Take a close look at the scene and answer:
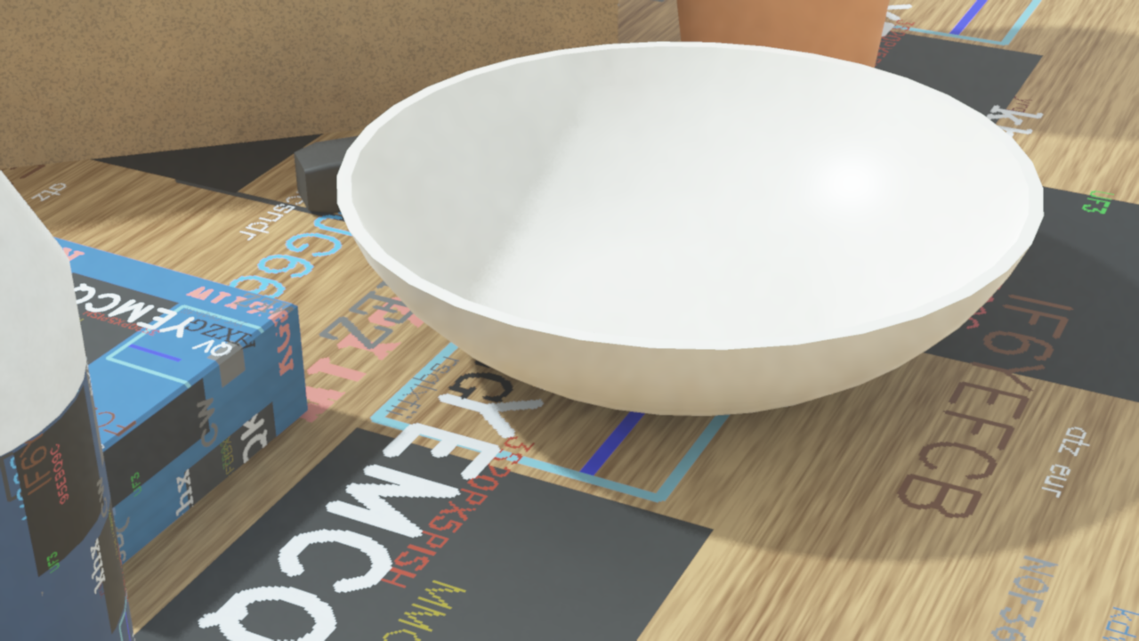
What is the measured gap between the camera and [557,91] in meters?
0.44

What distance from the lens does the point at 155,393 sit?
1.078 feet

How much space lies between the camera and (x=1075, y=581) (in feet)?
1.05

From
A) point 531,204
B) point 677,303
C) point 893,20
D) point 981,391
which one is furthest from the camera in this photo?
point 893,20

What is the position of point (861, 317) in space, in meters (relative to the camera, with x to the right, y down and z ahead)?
(0.066, -0.001, 0.396)

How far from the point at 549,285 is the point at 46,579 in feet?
0.65

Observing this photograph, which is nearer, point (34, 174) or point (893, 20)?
point (34, 174)

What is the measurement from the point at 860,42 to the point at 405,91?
0.434ft

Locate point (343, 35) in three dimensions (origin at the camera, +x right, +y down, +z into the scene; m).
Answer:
(-0.063, -0.079, 0.484)

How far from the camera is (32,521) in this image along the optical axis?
224mm

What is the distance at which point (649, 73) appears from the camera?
0.45 metres

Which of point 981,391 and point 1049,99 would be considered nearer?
point 981,391

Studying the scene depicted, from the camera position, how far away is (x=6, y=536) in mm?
222

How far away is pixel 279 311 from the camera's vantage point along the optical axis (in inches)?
13.97

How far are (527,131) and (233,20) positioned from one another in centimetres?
9.5

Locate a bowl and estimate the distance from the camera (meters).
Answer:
(689,221), 0.437 meters

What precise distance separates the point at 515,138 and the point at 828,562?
0.508 ft

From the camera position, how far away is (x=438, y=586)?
0.32m
